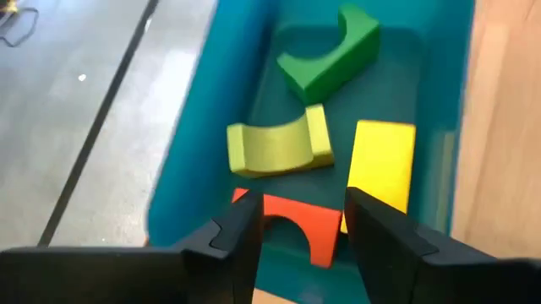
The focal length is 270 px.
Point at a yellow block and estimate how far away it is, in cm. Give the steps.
Pixel: (382, 157)
Edge pixels: (350, 162), (411, 168)
Size in the image = √((411 − 350)² + (168 − 162)²) = 61 px
Actual size ≈ 2.9 cm
Depth = focal length × actual size / size in the image = 270 × 2.9 / 61 = 12.8 cm
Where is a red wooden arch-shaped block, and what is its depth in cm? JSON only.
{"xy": [316, 219], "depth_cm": 13.9}
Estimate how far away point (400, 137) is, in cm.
13.7
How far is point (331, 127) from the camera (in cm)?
18.1
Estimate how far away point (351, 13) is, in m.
0.169
